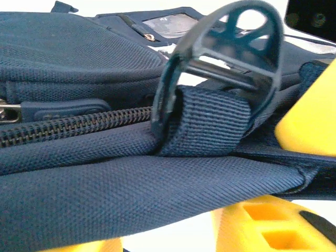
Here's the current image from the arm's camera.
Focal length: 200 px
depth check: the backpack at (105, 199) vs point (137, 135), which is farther point (137, 135)
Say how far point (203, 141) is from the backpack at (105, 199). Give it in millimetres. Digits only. 37
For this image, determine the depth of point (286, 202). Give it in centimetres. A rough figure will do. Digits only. 7
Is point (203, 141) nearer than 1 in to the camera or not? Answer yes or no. No
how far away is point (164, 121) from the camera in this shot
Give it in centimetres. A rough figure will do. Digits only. 7
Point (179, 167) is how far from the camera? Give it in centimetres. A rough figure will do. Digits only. 7
